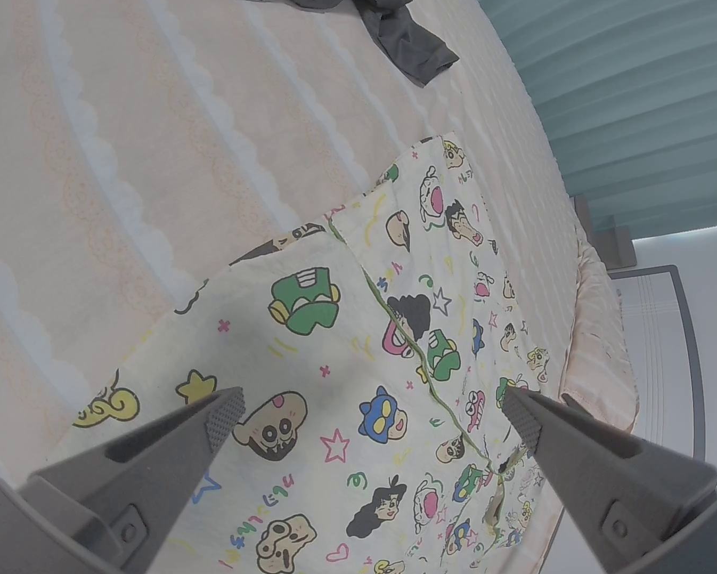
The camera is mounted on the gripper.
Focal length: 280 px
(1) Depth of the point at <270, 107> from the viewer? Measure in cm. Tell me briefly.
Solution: The range from the camera to the point at <270, 107> is 17.0 cm.
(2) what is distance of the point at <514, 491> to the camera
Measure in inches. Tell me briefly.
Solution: Seen from the camera, the point at <514, 491> lies at a depth of 14.7 in.
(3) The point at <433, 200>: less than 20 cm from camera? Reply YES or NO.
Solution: NO
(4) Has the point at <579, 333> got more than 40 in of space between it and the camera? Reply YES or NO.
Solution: NO
